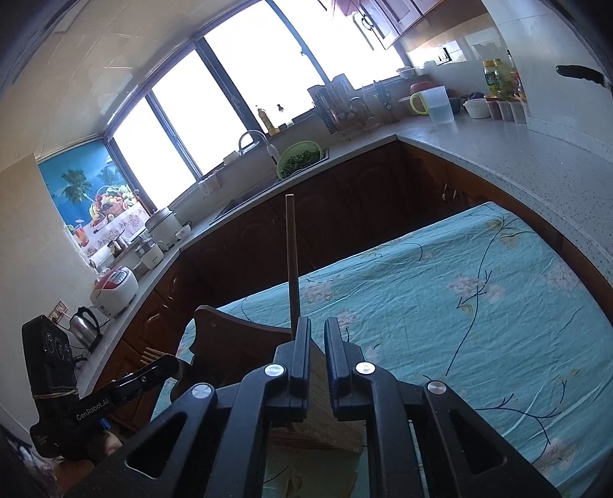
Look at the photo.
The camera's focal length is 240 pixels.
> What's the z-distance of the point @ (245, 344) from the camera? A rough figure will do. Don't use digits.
one hundred sixty-six millimetres
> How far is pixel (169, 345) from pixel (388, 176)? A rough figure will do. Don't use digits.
one thousand three hundred sixty-seven millimetres
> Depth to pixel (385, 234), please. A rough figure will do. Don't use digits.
one thousand one hundred fifty-seven millimetres
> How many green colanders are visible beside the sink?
One
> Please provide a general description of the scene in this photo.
The photo shows a kitchen seen at a tilt, with a long speckled countertop running beneath bright windows and holding various kitchen items. In the foreground, dark gripper jaws extend towards a brown container with a curved rim, which stands on a table covered with a light blue floral cloth. A colourful picture with palm trees and fruit is on the wall at the left.
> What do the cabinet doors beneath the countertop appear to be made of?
Brown wood
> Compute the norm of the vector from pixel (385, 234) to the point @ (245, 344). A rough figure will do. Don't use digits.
one thousand ninety-eight millimetres
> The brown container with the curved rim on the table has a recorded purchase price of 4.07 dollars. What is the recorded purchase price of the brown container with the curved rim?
4.07 dollars
